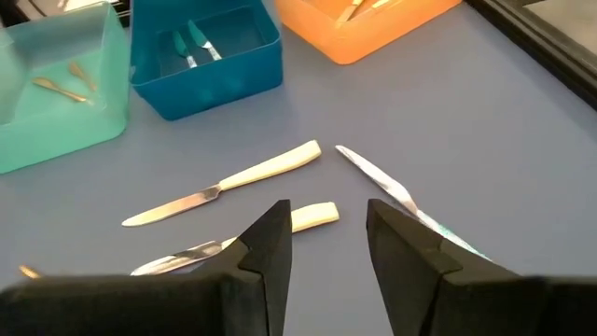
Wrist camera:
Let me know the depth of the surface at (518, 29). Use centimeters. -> about 39 cm
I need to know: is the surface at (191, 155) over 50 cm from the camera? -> no
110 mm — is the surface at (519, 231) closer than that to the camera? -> no
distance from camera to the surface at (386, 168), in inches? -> about 12 in
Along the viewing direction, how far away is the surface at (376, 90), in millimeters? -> about 376 mm
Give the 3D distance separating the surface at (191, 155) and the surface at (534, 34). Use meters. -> about 0.45 m
